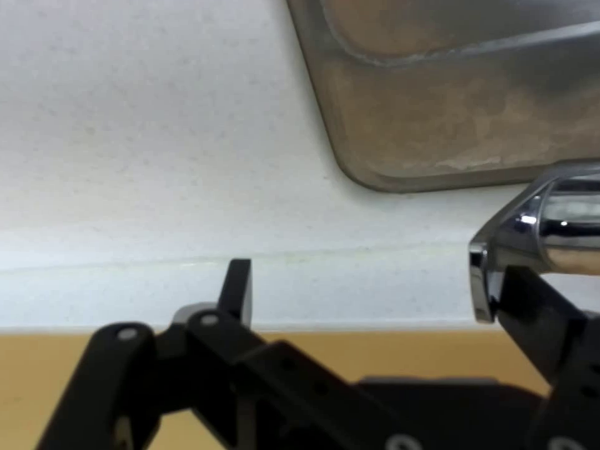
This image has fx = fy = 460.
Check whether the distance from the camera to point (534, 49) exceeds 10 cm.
yes

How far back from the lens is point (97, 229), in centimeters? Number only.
33.2

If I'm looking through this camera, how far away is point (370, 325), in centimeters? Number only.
29.7

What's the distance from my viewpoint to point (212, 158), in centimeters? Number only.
25.7

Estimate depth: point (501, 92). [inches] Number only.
8.4

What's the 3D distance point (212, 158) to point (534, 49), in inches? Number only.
6.5

